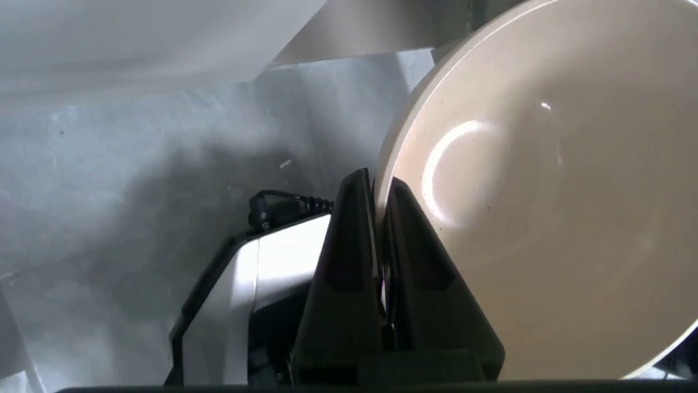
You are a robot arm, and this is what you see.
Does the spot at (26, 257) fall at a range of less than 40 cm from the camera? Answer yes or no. No.
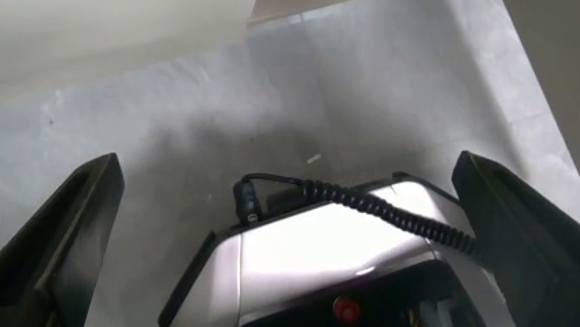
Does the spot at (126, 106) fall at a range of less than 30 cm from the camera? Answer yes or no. No.
